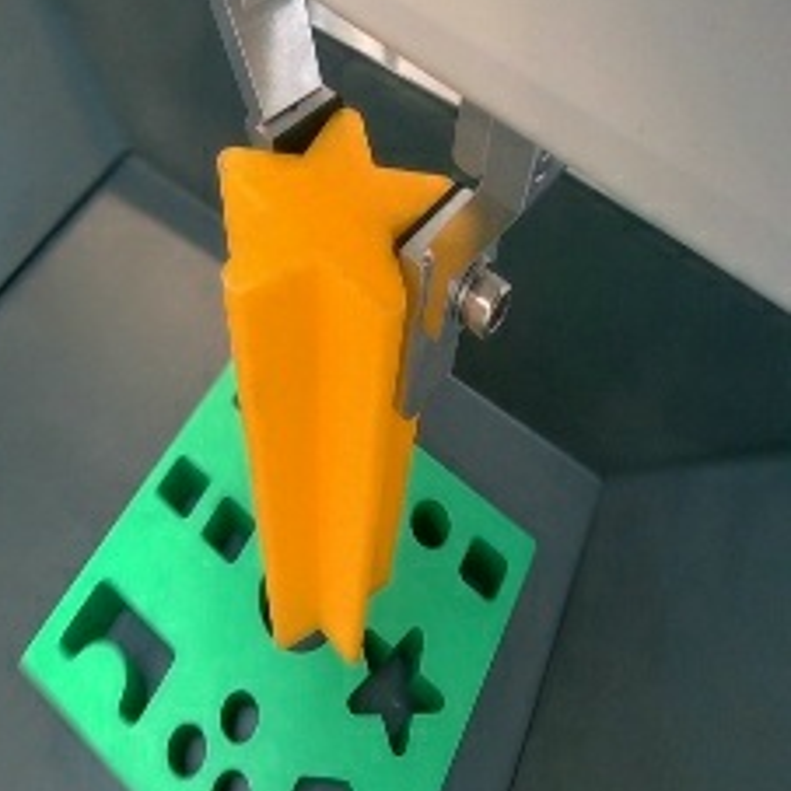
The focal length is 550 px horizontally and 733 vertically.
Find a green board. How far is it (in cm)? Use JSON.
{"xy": [180, 582], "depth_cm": 33.7}
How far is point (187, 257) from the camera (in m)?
0.494
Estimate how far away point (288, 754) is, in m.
0.304
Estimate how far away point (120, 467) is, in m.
0.417
